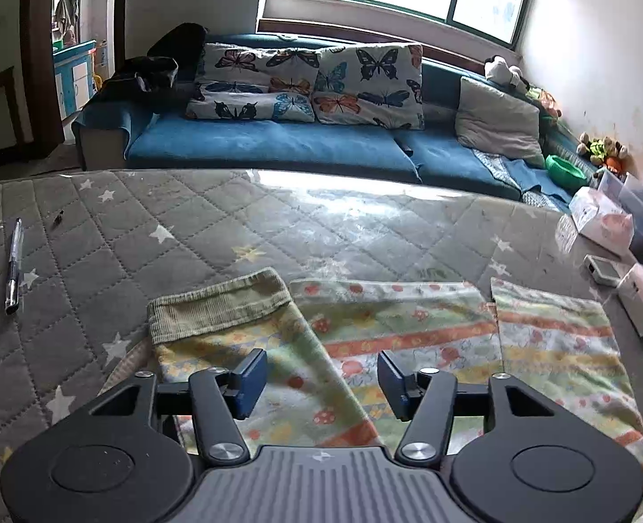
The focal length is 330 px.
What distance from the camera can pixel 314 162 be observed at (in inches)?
45.05

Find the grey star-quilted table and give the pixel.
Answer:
(143, 231)

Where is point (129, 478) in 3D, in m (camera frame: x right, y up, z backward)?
(-0.034, -0.038, -0.042)

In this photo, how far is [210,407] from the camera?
80mm

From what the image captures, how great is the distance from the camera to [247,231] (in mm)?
293

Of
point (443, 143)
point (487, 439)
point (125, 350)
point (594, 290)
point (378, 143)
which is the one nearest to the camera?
point (487, 439)

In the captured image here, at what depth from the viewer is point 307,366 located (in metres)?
0.200

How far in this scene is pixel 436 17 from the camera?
1973 millimetres

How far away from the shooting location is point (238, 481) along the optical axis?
0.156ft

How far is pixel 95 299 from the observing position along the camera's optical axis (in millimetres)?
211

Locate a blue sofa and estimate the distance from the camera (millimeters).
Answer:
(276, 142), 1187 millimeters

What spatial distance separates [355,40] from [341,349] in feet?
7.183

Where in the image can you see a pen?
(13, 266)

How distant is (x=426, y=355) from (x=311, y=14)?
2.447 m

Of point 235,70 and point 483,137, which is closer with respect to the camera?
point 235,70

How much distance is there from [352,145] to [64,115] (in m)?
2.628

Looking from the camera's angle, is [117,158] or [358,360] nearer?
[358,360]

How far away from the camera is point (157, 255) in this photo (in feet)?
0.835

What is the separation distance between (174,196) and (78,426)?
0.300m

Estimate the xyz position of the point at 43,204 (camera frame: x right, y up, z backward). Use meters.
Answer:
(-0.327, 0.071, -0.282)
